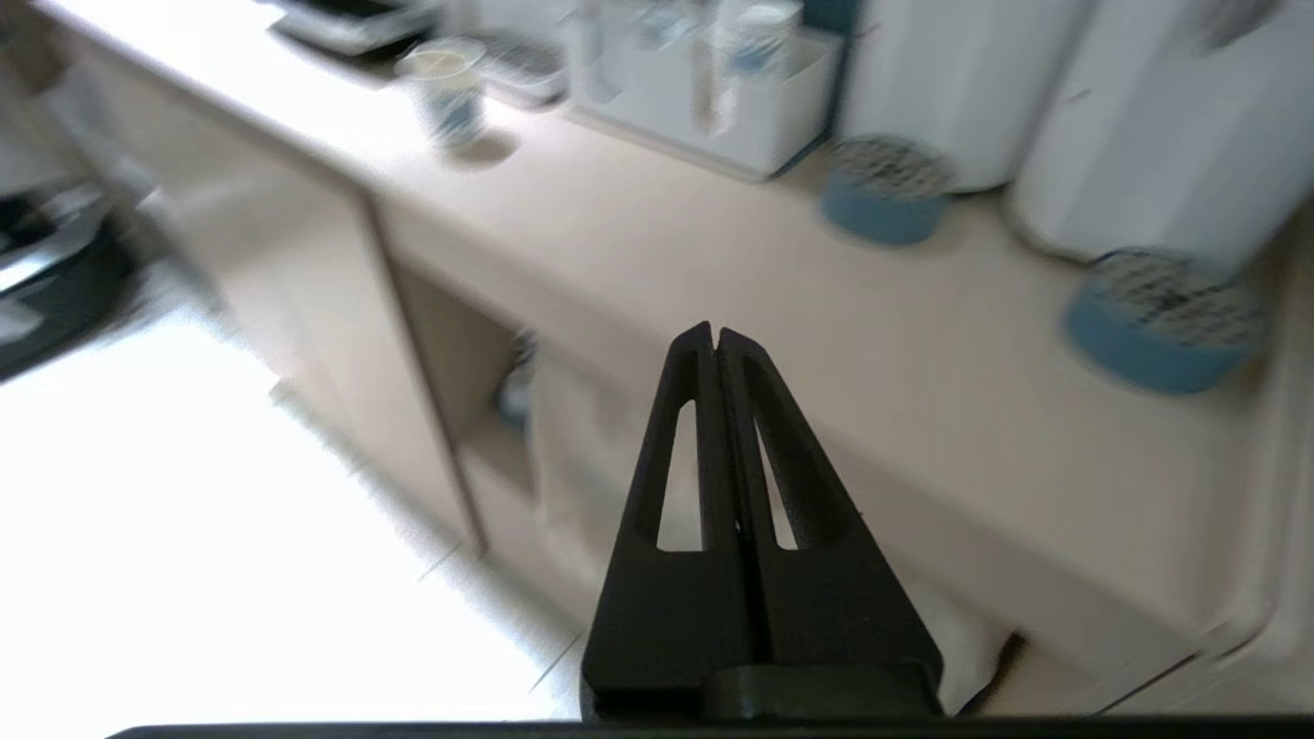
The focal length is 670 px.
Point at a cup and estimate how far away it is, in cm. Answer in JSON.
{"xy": [439, 68], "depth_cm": 69.6}
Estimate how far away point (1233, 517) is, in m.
0.408
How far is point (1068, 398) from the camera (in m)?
0.499
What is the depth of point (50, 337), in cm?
165.5
